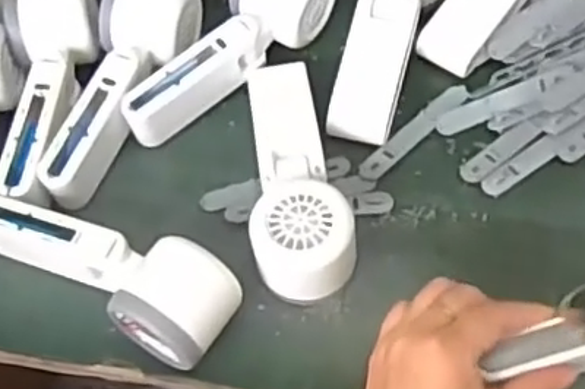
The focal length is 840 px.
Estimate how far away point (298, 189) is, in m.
0.48
